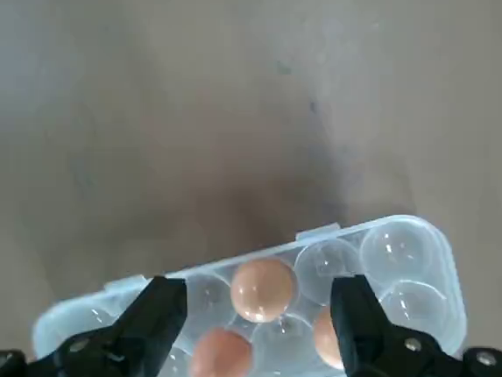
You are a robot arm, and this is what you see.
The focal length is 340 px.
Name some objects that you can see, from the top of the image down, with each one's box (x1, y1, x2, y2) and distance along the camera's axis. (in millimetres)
brown egg: [230, 259, 294, 323]; 222 mm
brown egg: [314, 306, 343, 370]; 231 mm

